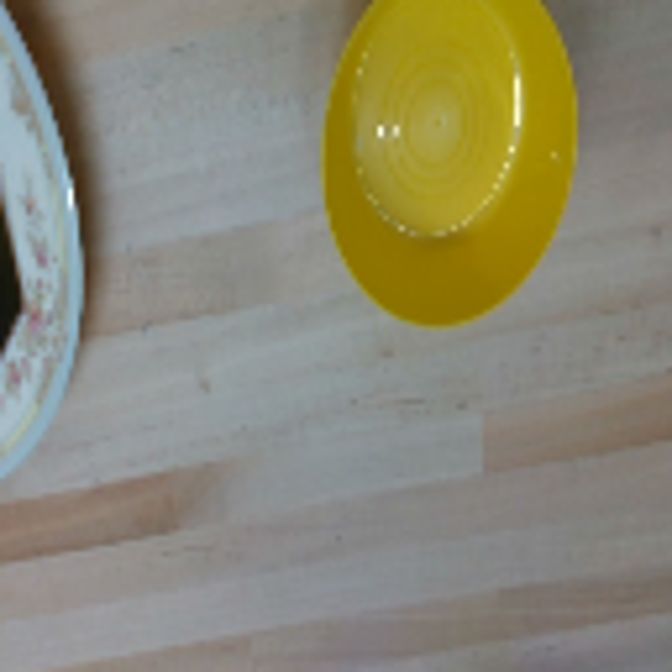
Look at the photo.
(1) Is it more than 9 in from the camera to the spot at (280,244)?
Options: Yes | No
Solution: Yes
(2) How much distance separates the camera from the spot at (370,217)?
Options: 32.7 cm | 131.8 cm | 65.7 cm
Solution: 32.7 cm
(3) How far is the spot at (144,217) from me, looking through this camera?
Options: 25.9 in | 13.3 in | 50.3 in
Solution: 13.3 in
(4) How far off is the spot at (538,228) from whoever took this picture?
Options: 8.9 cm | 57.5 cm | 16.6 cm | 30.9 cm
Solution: 30.9 cm
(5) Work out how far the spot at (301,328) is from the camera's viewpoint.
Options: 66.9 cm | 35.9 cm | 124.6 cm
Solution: 35.9 cm
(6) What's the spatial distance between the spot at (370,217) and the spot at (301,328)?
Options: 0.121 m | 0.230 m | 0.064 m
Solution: 0.064 m
